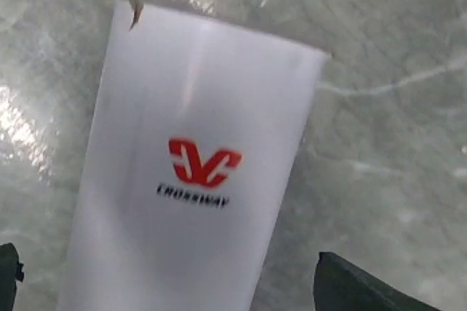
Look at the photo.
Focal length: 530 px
The approach-axis offset between the TCP and the long white tube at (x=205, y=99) is 0.026m.
To line up with the long white tube, the gripper must shift right.
